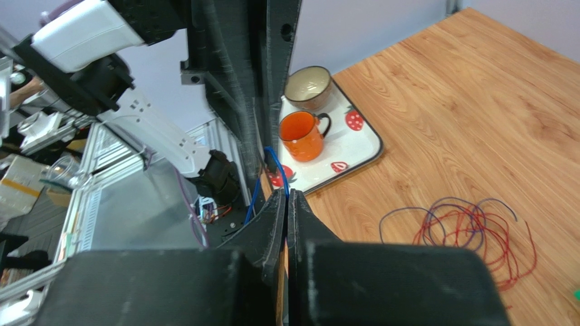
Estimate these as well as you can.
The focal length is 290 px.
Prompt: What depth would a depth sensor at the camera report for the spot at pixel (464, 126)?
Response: about 59.7 cm

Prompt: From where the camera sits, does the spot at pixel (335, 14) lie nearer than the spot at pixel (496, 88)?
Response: no

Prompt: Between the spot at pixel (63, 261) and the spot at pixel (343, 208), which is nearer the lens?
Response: the spot at pixel (343, 208)

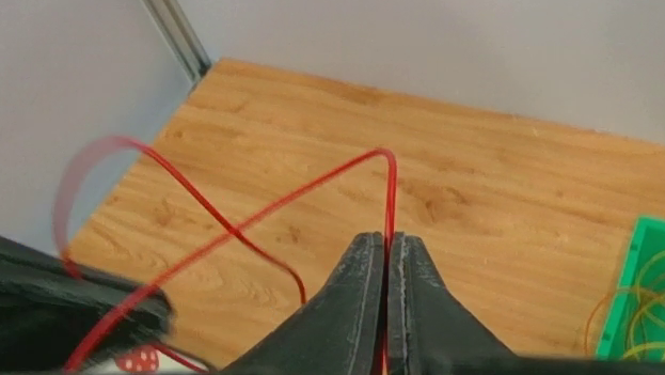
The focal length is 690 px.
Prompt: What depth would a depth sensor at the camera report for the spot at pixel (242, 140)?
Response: about 92.7 cm

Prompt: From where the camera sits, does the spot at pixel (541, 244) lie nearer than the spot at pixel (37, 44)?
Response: yes

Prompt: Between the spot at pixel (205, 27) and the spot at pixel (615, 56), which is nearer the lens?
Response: the spot at pixel (615, 56)

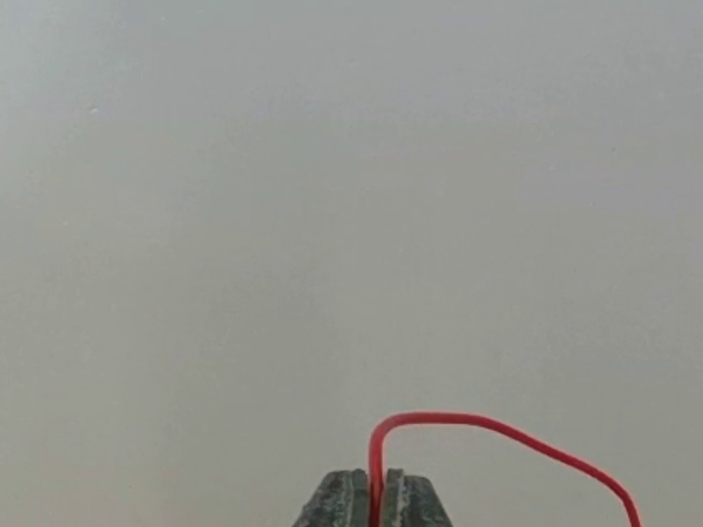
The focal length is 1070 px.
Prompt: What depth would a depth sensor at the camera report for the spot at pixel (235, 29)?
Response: about 44.2 cm

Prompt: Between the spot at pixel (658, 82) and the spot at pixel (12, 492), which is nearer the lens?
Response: the spot at pixel (658, 82)

